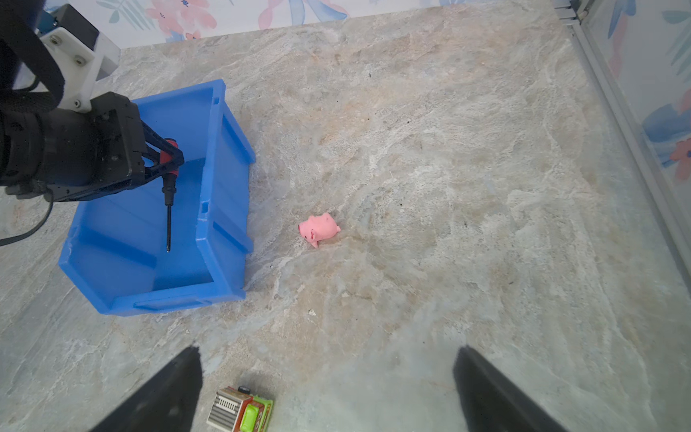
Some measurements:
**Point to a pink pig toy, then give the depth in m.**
(319, 227), 0.320 meters

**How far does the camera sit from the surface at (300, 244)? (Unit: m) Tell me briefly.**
Maybe 0.344 meters.

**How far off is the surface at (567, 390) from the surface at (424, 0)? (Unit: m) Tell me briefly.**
0.585 meters

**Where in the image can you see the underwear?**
I don't see the underwear anywhere in the frame.

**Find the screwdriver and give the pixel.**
(168, 201)

